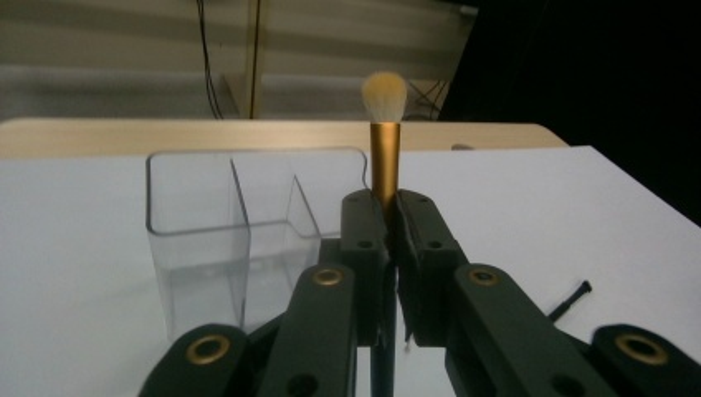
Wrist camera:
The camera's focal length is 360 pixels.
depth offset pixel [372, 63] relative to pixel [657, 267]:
50.2 inches
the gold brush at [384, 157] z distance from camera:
3.6 inches
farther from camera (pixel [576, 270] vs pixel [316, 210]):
pixel [576, 270]
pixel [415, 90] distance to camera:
81.4 inches
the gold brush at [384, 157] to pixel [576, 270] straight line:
14.2 inches
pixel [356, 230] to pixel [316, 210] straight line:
6.2 inches
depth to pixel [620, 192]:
20.2 inches
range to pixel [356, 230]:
3.3 inches
